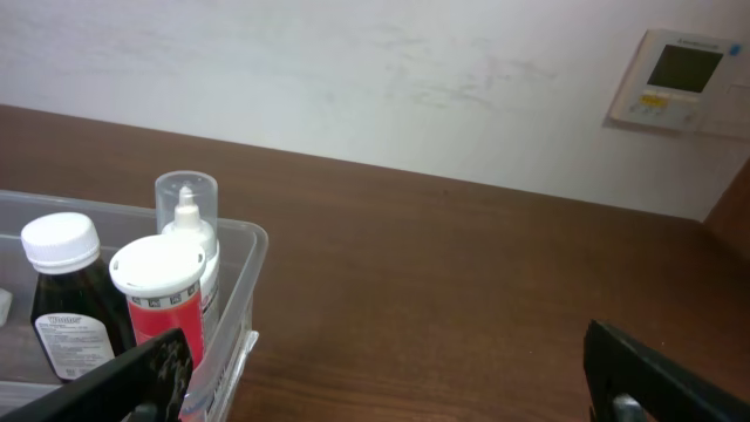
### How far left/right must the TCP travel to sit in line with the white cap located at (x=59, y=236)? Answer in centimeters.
left: 15.7 centimeters

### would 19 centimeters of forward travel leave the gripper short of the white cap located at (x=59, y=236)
nope

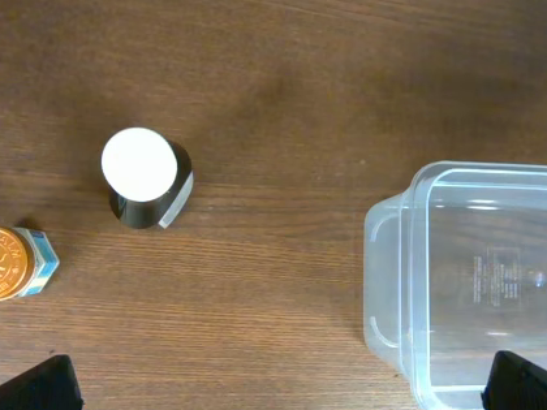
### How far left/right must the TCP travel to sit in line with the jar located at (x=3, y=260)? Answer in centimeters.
left: 14.6 centimeters

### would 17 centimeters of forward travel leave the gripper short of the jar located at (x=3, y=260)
nope

